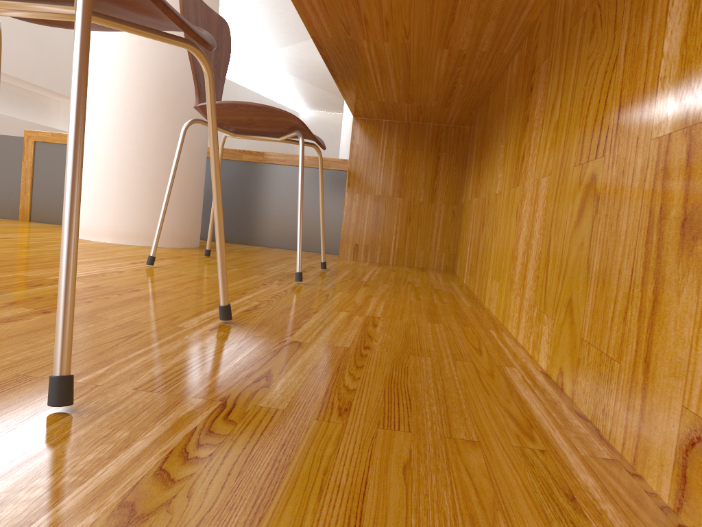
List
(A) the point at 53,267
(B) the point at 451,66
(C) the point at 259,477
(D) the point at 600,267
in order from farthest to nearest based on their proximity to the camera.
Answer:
(B) the point at 451,66
(A) the point at 53,267
(D) the point at 600,267
(C) the point at 259,477

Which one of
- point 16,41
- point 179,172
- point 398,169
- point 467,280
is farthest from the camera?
point 16,41

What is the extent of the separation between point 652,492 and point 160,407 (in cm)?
37

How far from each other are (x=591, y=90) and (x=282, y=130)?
97cm

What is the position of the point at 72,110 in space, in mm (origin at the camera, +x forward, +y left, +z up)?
(469, 215, 118)

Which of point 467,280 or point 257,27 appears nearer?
point 467,280

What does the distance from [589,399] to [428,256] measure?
178 centimetres

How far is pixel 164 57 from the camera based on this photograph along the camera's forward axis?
2.00 meters

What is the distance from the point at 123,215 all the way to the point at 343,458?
70.4 inches

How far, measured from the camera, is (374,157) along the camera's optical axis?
234cm

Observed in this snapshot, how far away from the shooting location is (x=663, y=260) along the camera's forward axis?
0.44 metres

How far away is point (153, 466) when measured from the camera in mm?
375

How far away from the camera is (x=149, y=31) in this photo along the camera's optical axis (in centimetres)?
70

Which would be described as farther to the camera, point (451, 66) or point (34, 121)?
point (34, 121)

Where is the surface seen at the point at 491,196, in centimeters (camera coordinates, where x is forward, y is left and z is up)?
(147, -34, 16)

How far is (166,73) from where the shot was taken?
2.01m

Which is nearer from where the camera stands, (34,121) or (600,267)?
(600,267)

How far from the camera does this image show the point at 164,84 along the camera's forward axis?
2.01 metres

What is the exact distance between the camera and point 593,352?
1.90 feet

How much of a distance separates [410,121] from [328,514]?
2110 millimetres

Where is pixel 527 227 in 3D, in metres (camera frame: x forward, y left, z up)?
(0.97, -0.28, 0.06)

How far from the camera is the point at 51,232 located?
7.35ft

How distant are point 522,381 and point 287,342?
0.95 ft
